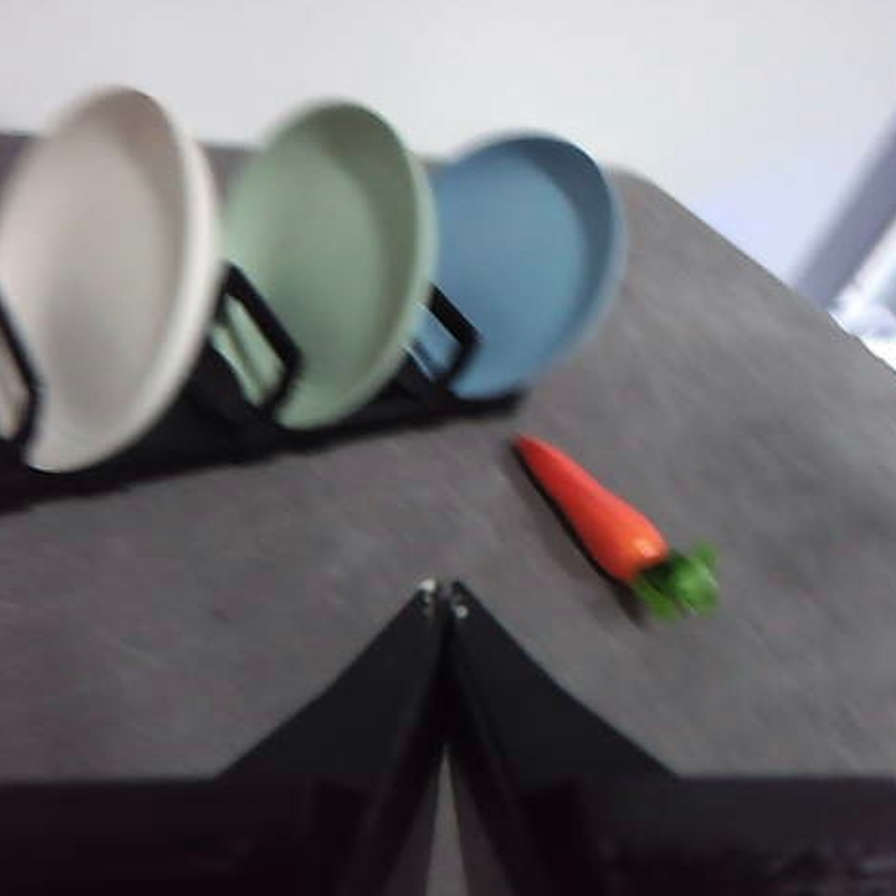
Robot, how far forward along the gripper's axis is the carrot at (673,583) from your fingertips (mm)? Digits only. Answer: 349
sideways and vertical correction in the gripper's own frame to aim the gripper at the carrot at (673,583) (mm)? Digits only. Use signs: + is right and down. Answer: [+140, +197]
